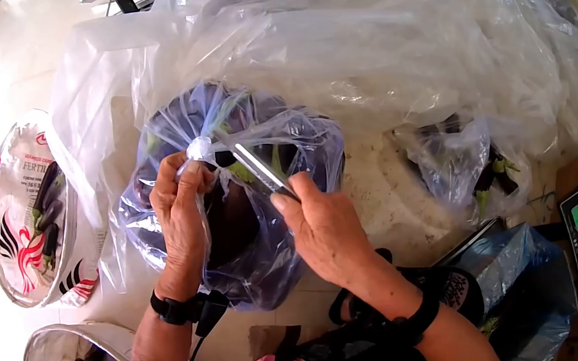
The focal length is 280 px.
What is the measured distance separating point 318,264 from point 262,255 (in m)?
0.146

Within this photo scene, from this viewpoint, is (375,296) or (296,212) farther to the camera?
(296,212)

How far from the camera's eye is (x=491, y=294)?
1.269 feet

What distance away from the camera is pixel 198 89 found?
0.416 meters

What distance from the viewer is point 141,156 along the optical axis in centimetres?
46.7

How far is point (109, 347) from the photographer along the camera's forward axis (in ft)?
1.484

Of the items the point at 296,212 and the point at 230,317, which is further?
the point at 230,317

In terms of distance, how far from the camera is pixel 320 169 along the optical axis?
1.071 feet

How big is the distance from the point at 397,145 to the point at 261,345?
642 mm

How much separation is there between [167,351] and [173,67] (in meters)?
0.527

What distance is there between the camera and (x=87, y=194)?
0.356 meters

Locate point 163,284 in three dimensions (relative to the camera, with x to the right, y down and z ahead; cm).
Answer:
(-15.1, 12.5, 29.7)

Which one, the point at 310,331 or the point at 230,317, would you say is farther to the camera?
the point at 230,317

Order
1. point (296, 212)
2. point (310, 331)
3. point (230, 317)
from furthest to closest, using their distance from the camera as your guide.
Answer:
point (230, 317) → point (310, 331) → point (296, 212)

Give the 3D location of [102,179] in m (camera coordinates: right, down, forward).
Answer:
(-0.415, -0.003, 0.528)

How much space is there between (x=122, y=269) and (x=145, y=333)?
1.192ft

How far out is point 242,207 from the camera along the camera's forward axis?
34.2 centimetres

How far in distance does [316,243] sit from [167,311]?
21.1 centimetres

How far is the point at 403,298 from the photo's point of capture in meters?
0.225

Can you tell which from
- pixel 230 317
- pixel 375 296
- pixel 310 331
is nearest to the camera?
pixel 375 296

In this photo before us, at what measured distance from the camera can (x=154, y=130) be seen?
0.449 meters

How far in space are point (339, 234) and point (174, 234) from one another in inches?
6.98

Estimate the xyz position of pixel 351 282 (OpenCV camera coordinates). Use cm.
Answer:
(5.5, 9.0, 23.5)
